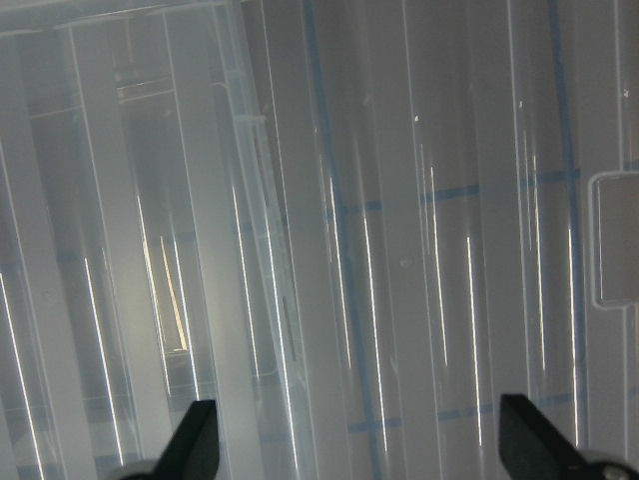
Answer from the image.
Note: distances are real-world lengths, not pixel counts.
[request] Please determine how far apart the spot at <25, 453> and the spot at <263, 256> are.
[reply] About 354 millimeters.
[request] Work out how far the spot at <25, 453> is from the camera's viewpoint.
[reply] About 519 millimeters.
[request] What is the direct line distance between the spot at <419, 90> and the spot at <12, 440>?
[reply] About 584 millimeters.
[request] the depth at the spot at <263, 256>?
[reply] About 487 millimeters.
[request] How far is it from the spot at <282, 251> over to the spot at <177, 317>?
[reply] About 133 millimeters.
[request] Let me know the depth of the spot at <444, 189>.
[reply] About 477 millimeters.
